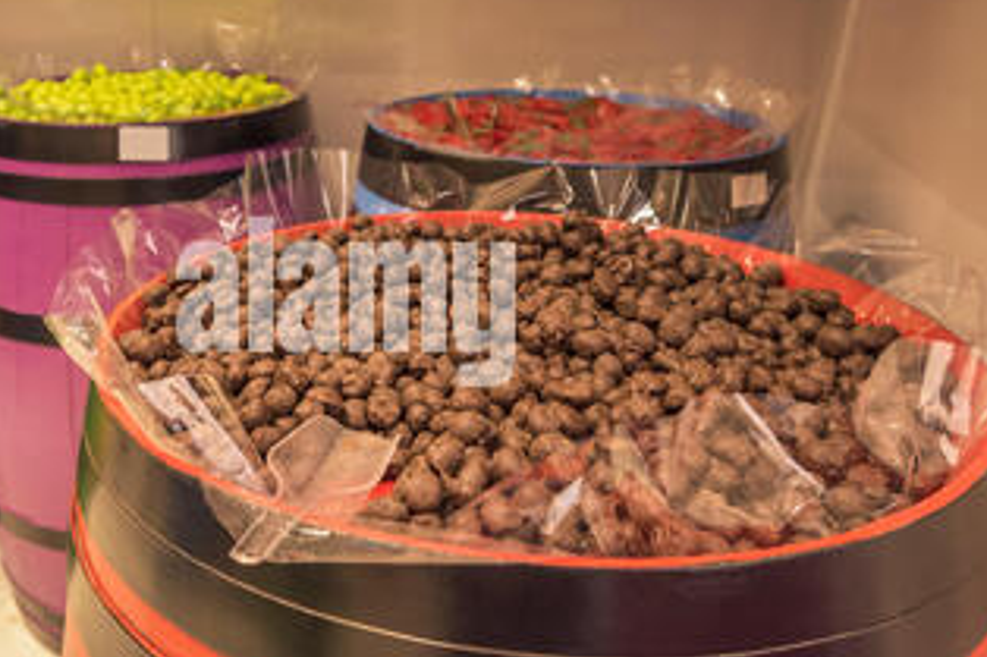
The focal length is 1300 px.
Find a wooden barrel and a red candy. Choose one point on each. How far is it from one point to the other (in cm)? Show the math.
Wooden barrel: pixel (523, 601), depth ≈ 83.7 cm
Red candy: pixel (570, 130), depth ≈ 164.8 cm
Offset across the image ≈ 46.5 cm
Depth offset = 164.8 − 83.7 = 81.1 cm
Distance = √(offset across the image² + depth offset²) = √(46.5² + 81.1²) = 93.5 cm
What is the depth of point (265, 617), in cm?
88.5
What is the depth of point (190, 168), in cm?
159.1
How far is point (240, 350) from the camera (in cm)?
109.4
